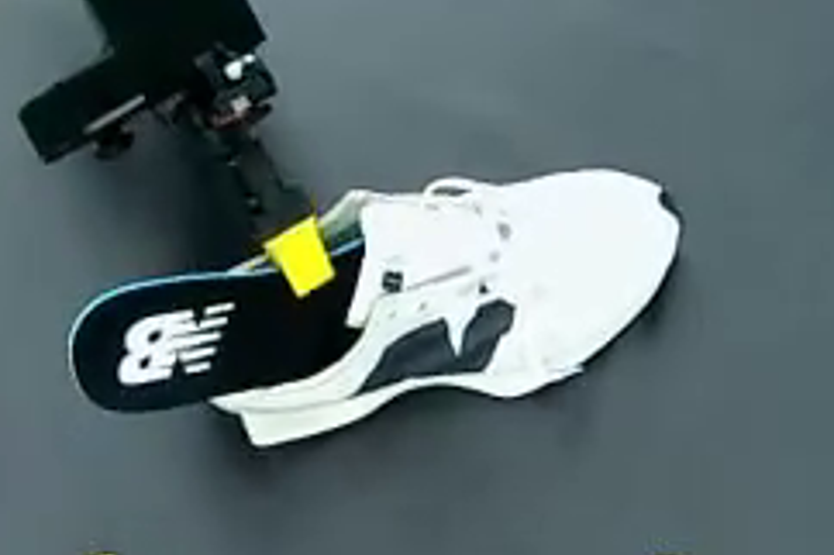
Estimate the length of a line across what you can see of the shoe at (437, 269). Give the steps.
Real size ≈ 10.7 cm
Opposite edges: (423, 194), (461, 387)
Size in the image = √((461 - 423)² + (387 - 194)²) = 197 px
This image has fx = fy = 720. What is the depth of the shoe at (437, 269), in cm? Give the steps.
Distance from the camera = focal length · real size / size in the image = 720 · 10.7 / 197 = 39.1 cm
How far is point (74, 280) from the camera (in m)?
0.506
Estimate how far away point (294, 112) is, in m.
0.523
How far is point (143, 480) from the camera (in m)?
0.438
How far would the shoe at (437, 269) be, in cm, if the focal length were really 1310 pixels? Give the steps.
Distance from the camera = focal length · real size / size in the image = 1310 · 10.7 / 197 = 71.2 cm
